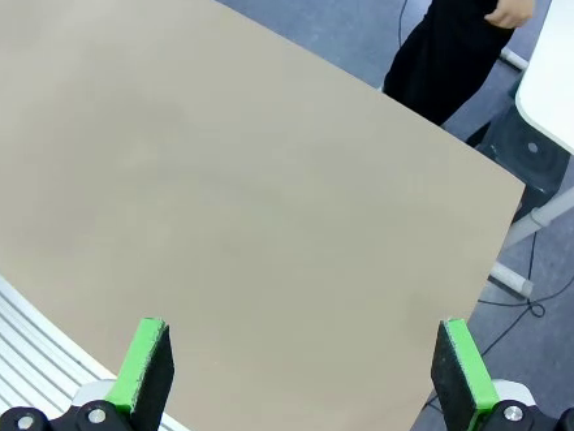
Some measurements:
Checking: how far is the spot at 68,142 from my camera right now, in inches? approx. 27.3 in
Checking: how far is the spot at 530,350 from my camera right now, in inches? approx. 59.9 in
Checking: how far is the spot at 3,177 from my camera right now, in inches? approx. 26.2 in
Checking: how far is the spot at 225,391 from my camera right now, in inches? approx. 23.4 in
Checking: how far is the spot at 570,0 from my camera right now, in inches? approx. 35.9 in
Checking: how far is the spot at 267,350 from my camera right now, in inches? approx. 24.3 in
